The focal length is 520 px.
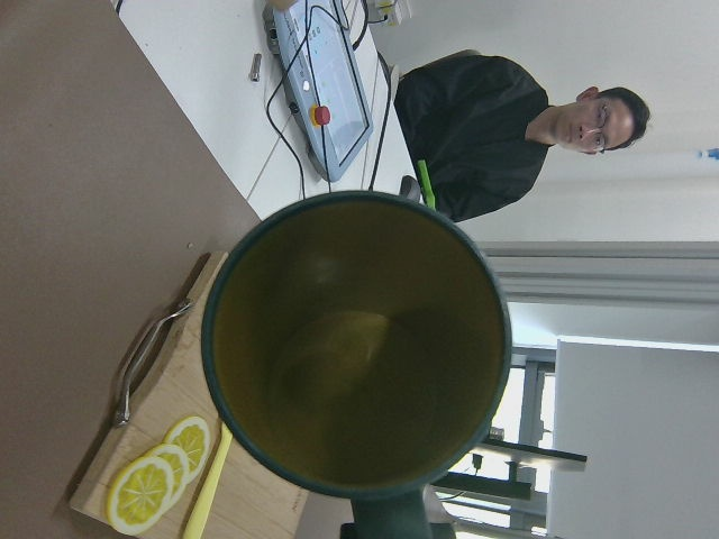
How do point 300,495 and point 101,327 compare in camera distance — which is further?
point 300,495

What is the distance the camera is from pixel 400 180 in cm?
129.5

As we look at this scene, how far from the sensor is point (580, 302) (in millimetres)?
484

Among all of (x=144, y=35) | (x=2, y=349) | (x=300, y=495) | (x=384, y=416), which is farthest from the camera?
(x=300, y=495)

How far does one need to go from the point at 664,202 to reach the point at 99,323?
2461 millimetres

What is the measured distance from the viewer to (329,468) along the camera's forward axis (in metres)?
0.144

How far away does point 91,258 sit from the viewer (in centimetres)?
38.1

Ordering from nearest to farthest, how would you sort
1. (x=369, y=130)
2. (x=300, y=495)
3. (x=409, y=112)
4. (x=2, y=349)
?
1. (x=2, y=349)
2. (x=300, y=495)
3. (x=369, y=130)
4. (x=409, y=112)

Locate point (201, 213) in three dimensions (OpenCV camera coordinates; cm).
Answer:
(-14.8, -5.5, 48.8)

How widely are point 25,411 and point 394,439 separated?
0.966 feet

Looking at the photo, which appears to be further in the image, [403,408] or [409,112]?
[409,112]

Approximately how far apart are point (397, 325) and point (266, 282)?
5.3 centimetres

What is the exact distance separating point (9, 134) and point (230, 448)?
1.082 ft

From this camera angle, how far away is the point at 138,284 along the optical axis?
0.422 metres

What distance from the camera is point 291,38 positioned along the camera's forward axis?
76.8 centimetres

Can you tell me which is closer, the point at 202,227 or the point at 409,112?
the point at 202,227

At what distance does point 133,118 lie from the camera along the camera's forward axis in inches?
16.24

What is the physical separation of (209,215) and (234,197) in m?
0.042

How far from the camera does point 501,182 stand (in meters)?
1.743

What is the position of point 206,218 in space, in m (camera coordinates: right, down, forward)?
(-0.145, -0.051, 0.493)

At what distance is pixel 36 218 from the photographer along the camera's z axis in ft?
1.120

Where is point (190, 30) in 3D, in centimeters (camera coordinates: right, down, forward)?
(-20.1, -28.6, 61.7)

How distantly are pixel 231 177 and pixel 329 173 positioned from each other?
0.742ft
